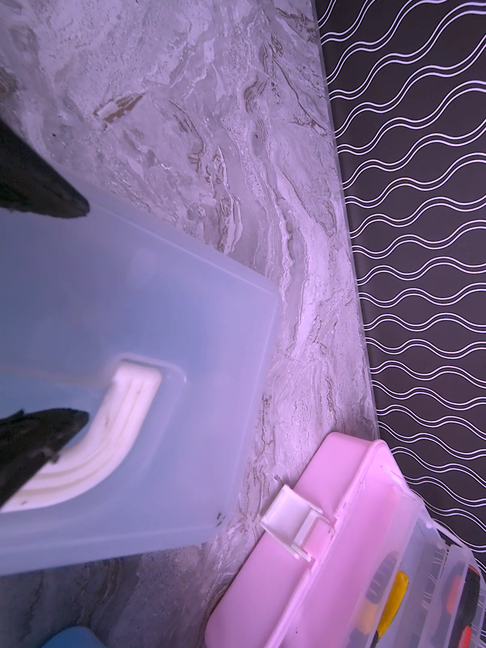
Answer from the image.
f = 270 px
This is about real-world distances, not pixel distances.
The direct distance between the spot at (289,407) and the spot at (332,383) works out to 8.1 centimeters.
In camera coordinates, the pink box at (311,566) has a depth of 27.4 centimeters.
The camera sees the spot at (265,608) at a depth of 26.3 centimeters.
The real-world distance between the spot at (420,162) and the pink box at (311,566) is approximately 49.2 centimeters.
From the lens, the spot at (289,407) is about 33.8 centimeters away.
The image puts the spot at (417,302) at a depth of 40.2 centimeters.
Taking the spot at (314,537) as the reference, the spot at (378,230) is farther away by 11.9 centimeters.
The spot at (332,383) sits 38.3 centimeters from the camera.
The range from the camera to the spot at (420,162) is 35.1 centimeters.
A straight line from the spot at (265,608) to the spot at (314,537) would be 7.1 centimeters long.
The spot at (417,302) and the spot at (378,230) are 12.5 centimeters apart.
